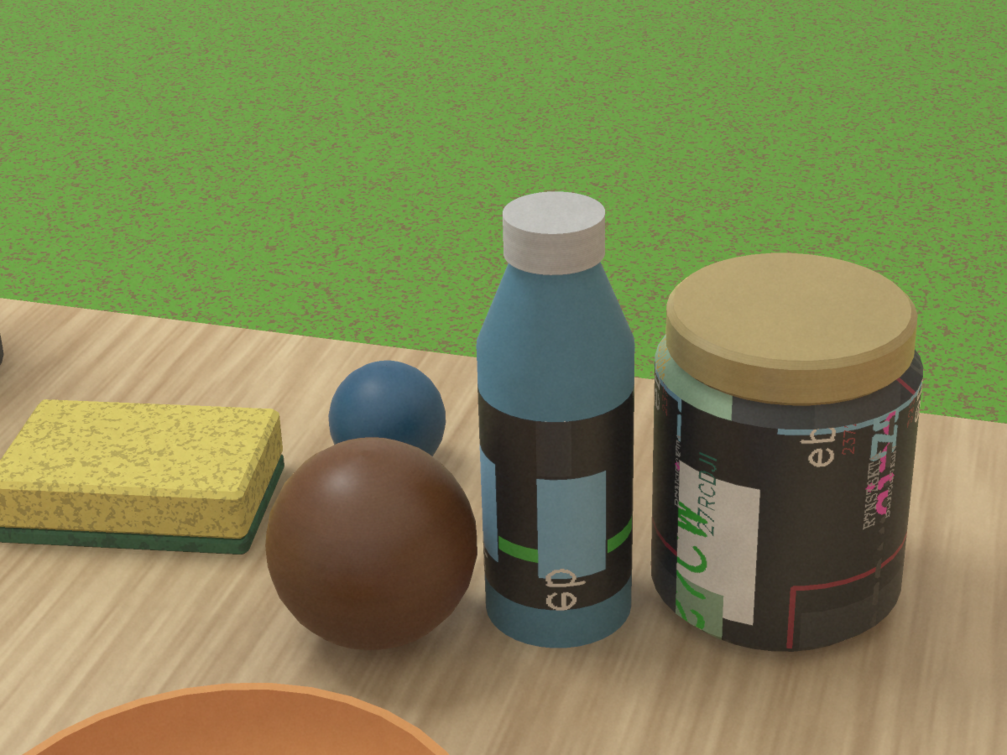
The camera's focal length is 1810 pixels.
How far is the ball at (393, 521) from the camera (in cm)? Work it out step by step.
Actual size ~ 6.5 cm
Edge pixels: (297, 618), (446, 469)
Size in pixels = sqrt((446 - 297)**2 + (618 - 469)**2) = 211 px
Distance from the camera = focal length * actual size / size in pixels = 1810 * 6.5 / 211 = 55.8 cm
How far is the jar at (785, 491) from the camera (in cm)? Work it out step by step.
Actual size ~ 12.6 cm
Edge pixels: (782, 651), (791, 254)
Size in pixels = sqrt((791 - 782)**2 + (651 - 254)**2) = 397 px
Distance from the camera = focal length * actual size / size in pixels = 1810 * 12.6 / 397 = 57.4 cm
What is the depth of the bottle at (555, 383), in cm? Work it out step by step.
Actual size ~ 14.6 cm
Edge pixels: (555, 191), (555, 648)
Size in pixels = 648 - 191 = 457 px
Distance from the camera = focal length * actual size / size in pixels = 1810 * 14.6 / 457 = 57.8 cm
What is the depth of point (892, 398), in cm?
53.5
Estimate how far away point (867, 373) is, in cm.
52.5
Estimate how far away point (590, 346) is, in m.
0.530
